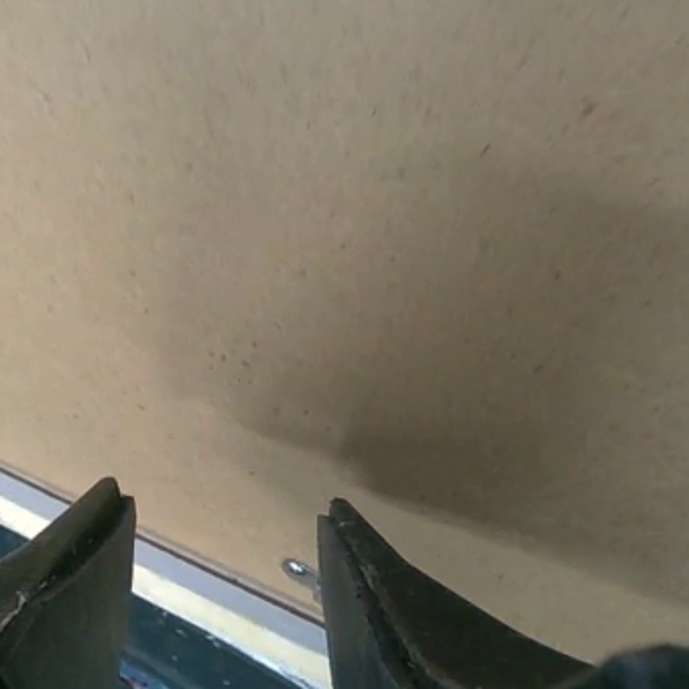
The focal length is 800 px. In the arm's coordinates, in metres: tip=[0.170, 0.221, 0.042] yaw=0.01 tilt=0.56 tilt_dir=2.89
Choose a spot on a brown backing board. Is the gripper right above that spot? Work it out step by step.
Brown backing board: pixel (472, 224)
Going straight down, the gripper lands at: (284, 436)
Gap right in the image ≈ 0.030 m
Gap up in the image ≈ 0.057 m
Image right, in the arm's axes = (cos(yaw), sin(yaw)) = (cos(0.01), sin(0.01)) = (1.000, 0.010)
Image up, in the arm's axes = (-sin(yaw), cos(yaw)) = (-0.010, 1.000)
Move = gap right * image right + gap up * image up = 0.030 * (1.000, 0.010) + 0.057 * (-0.010, 1.000) = (0.029, 0.057) m
Target = tip + move = (0.170, 0.221) + (0.029, 0.057) = (0.199, 0.278) m
Length of the move = sqrt(0.029^2 + 0.057^2) = 0.064 m
Lined up (within 0.02 m)? 0.064 >= 0.02, so no
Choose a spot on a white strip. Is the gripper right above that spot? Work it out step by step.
White strip: pixel (259, 627)
Going straight down, the gripper lands at: (284, 436)
Gap right in the image ≈ -0.005 m
Gap up in the image ≈ -0.067 m
Image right, in the arm's axes = (cos(yaw), sin(yaw)) = (cos(0.01), sin(0.01)) = (1.000, 0.010)
Image up, in the arm's axes = (-sin(yaw), cos(yaw)) = (-0.010, 1.000)
Move = gap right * image right + gap up * image up = -0.005 * (1.000, 0.010) + (-0.067) * (-0.010, 1.000) = (-0.004, -0.067) m
Target = tip + move = (0.170, 0.221) + (-0.004, -0.067) = (0.166, 0.154) m
Length of the move = sqrt((-0.004)^2 + (-0.067)^2) = 0.067 m
Lined up (within 0.02 m)? 0.067 >= 0.02, so no
